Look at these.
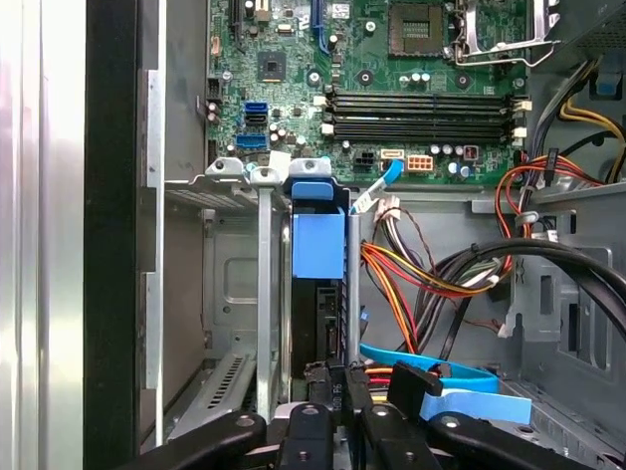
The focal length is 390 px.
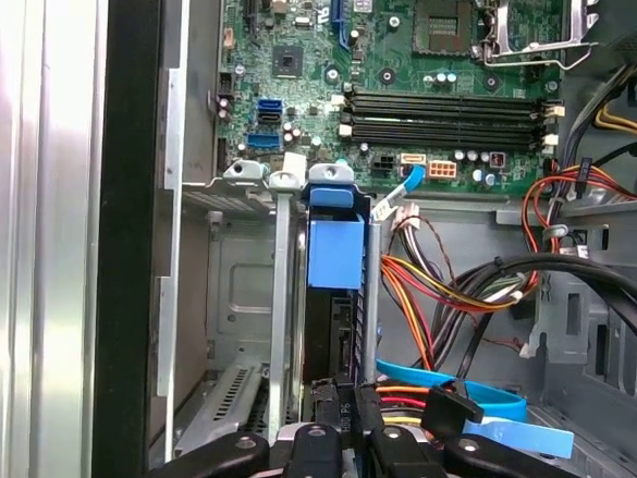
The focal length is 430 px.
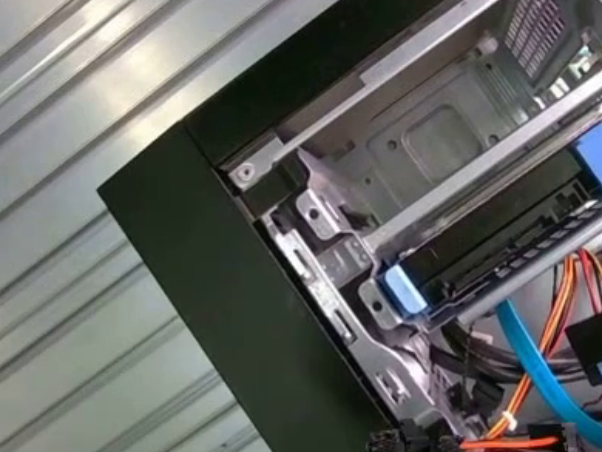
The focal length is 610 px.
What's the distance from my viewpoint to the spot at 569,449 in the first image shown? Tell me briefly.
0.197 m or so.
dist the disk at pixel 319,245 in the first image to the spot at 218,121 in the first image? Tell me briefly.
approx 0.179 m
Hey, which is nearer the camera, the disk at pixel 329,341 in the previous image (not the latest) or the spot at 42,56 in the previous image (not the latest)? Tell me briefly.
The disk at pixel 329,341 in the previous image (not the latest) sits closer.
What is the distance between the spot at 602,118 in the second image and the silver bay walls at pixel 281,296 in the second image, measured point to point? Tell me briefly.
roughly 0.252 m
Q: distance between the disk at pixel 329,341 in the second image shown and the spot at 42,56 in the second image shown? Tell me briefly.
approx 0.317 m
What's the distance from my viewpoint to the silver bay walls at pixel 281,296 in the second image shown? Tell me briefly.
Roughly 0.171 m from the viewpoint.
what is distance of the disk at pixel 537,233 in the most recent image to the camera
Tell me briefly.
Its depth is about 0.188 m.
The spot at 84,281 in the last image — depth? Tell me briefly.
That's 0.392 m.
